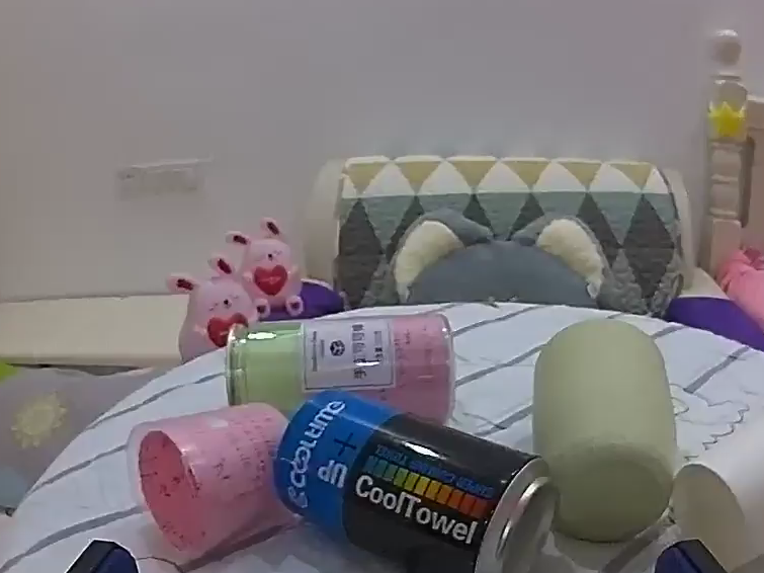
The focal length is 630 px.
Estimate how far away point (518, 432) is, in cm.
36.9
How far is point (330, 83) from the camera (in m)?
1.246
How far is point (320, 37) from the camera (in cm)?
120.7
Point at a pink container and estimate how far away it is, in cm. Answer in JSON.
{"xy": [200, 474], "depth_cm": 24.6}
